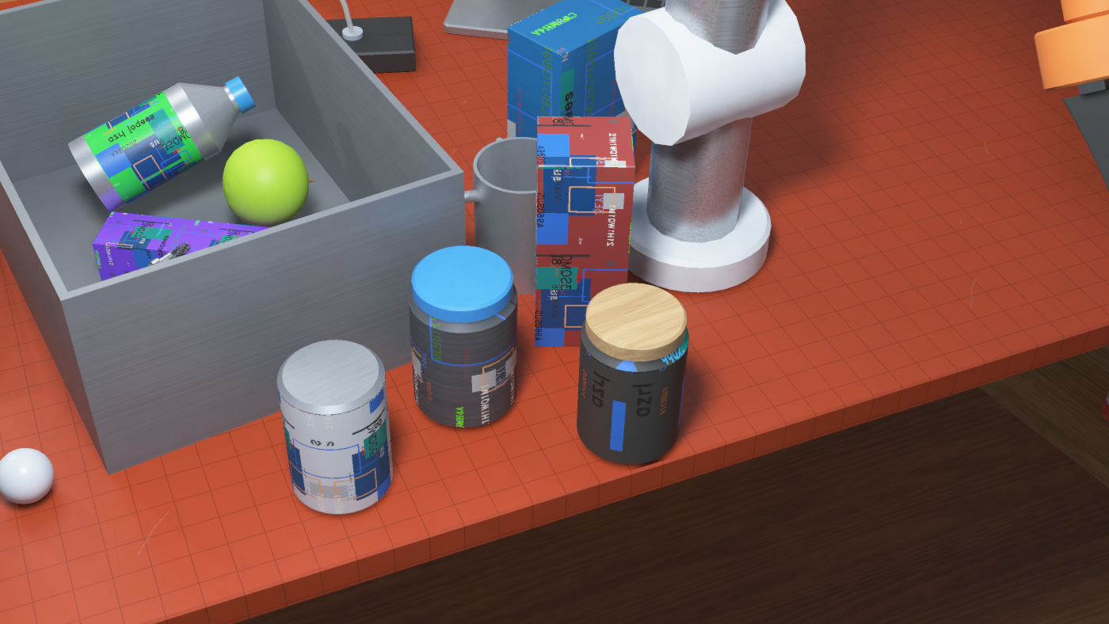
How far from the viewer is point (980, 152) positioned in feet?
4.564

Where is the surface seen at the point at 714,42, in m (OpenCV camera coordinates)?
(0.122, -0.206, 1.088)

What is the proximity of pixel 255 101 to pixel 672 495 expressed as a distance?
103.7 cm

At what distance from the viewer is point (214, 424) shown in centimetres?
107.8

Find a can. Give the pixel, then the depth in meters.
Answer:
(336, 426), 0.964 meters

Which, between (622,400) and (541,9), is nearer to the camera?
(622,400)

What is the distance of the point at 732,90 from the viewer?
1.104 m

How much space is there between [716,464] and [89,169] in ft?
1.872

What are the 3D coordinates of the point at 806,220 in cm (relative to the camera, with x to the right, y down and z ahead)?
(23.0, -8.4, 130.3)

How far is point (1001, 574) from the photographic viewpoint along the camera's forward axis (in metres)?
2.083

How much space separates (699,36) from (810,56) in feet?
1.523

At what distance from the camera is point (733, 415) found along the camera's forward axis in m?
1.113

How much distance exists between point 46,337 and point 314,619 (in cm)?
95.9

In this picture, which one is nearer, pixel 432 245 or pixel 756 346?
pixel 432 245

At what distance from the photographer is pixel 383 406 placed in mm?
990

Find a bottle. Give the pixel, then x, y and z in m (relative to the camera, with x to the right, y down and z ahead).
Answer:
(158, 139), at (-0.332, -0.144, 1.196)

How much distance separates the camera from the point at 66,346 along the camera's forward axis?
3.319ft

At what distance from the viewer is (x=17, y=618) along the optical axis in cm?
95.5

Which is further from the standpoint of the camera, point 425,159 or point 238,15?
point 238,15
